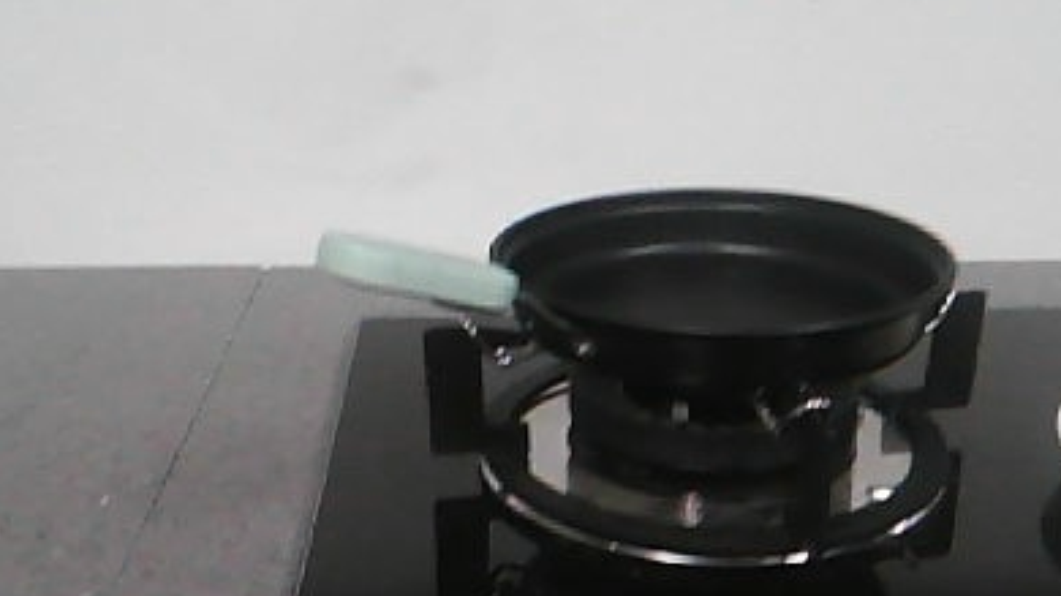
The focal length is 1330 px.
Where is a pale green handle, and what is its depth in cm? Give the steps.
Location: (466, 281)
Opposite edges: (320, 252), (514, 292)
Size in the image = sqrt((514 - 320)^2 + (292 - 252)^2) = 198 px
Actual size: about 6.1 cm
Distance = focal length * actual size / size in the image = 1330 * 6.1 / 198 = 41.0 cm
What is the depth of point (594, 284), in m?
0.515
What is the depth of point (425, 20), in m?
0.696
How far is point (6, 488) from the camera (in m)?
0.498
